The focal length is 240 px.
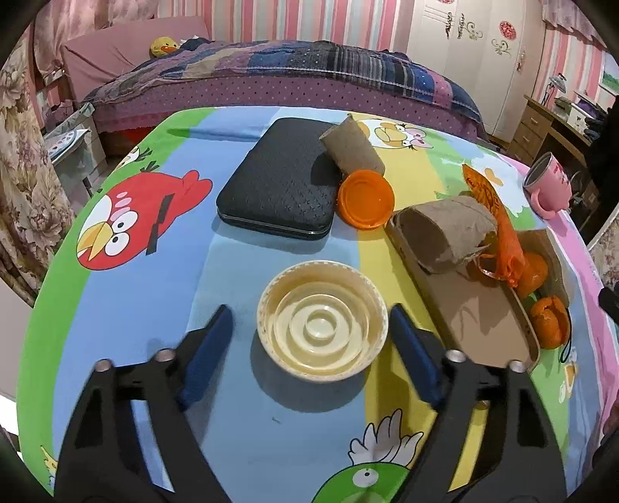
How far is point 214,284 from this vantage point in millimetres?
128

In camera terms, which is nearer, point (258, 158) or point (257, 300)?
point (257, 300)

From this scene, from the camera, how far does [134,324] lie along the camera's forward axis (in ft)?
0.35

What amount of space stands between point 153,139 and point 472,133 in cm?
110.2

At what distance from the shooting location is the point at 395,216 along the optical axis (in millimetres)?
159

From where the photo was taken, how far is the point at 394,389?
0.10 meters

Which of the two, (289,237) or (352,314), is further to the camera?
(289,237)

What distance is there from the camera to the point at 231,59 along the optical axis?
753 mm

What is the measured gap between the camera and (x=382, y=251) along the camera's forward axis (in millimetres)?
152

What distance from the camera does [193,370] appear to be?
67 mm

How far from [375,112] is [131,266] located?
96.9 centimetres

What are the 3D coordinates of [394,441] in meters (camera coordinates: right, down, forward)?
(0.040, 0.093, 0.080)

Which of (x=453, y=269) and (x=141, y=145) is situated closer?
(x=453, y=269)

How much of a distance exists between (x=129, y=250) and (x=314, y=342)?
0.463 ft

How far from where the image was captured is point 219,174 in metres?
0.19

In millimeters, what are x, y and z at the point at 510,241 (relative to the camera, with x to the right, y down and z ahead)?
(130, -3, 114)

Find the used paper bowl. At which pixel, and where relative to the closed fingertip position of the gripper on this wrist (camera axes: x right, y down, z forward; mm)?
(322, 320), offset (6, 1, -20)

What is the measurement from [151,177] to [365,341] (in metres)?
0.23
